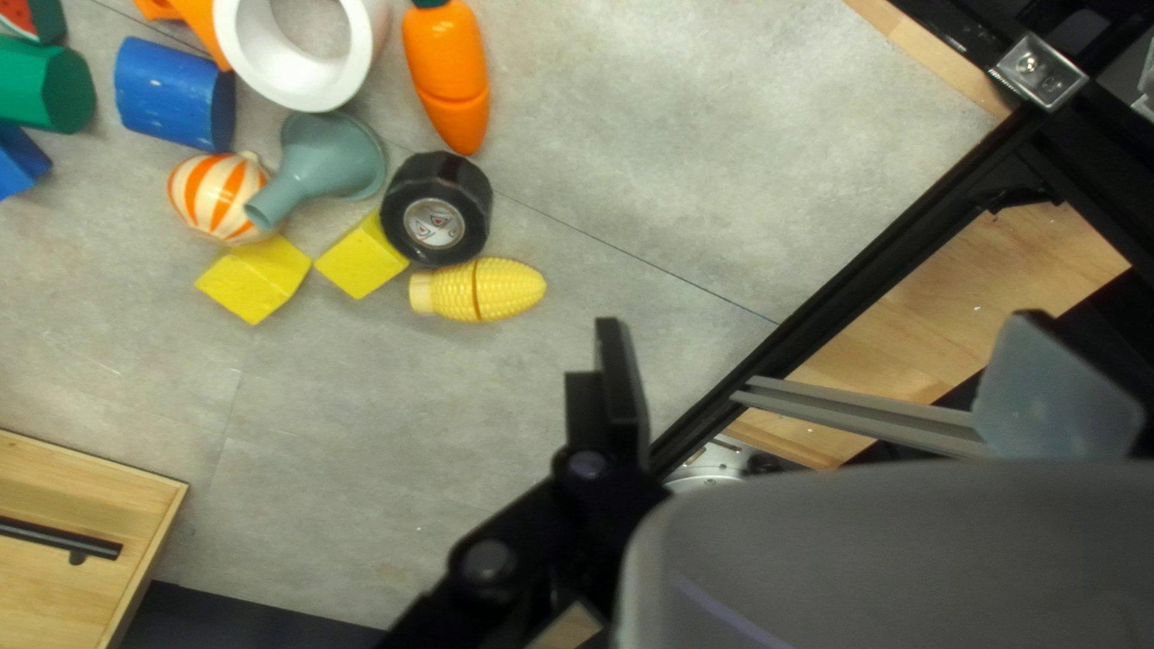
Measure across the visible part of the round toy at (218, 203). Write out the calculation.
Real size ≈ 4.1 cm
Edge pixels: (215, 155), (221, 241)
Size in the image = √((221 − 215)² + (241 − 155)²) = 86 px
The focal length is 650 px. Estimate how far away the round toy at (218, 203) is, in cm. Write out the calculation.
Depth = focal length × real size / size in the image = 650 × 4.1 / 86 = 31.0 cm
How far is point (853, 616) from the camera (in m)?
0.065
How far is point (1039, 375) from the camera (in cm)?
13.4
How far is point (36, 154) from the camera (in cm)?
33.5
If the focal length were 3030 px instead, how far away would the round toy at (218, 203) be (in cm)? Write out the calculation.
Depth = focal length × real size / size in the image = 3030 × 4.1 / 86 = 144.5 cm
